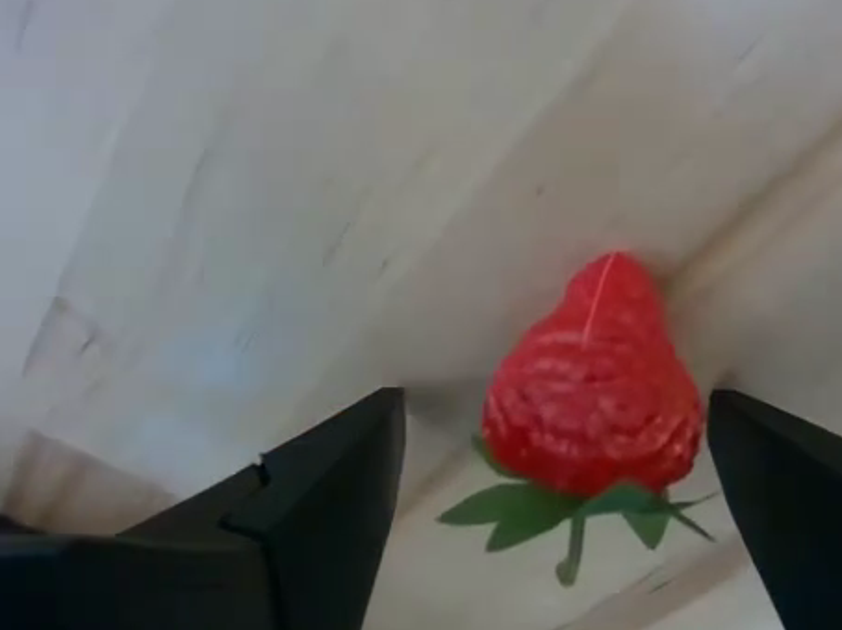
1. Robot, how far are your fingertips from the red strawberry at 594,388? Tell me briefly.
1.2 in in a straight line.
